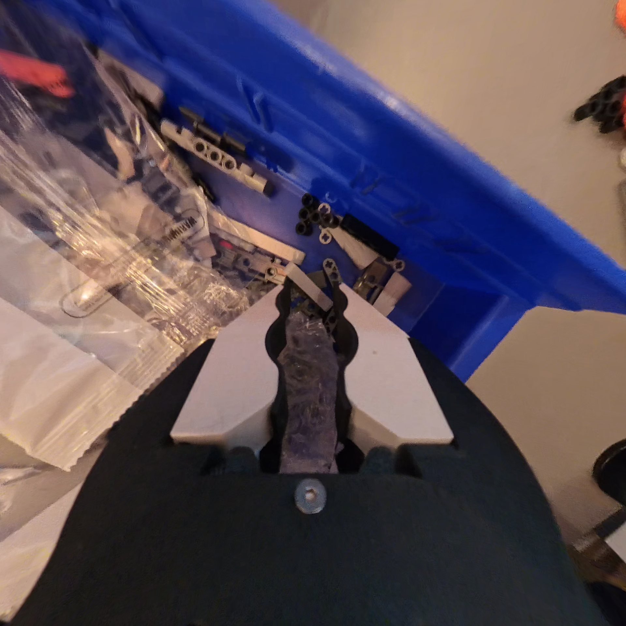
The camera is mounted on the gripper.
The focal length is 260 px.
quick q: point (342,317) under 200 mm from the cam?
yes
quick q: point (56,54) under 200 mm from the cam?
yes
quick q: point (615,446) under 350 mm from the cam?
yes
quick q: point (386,51) under 66 mm from the cam?
no
quick q: point (596,506) under 100 mm from the cam?
no
quick q: point (102,105) under 50 mm from the cam?
no
What is the true 3D distance from point (386,51) to point (342,317)? (in mm) Number only.
150
Compute the depth of point (503,371) in camera coordinates. (in mm) Number only.
195
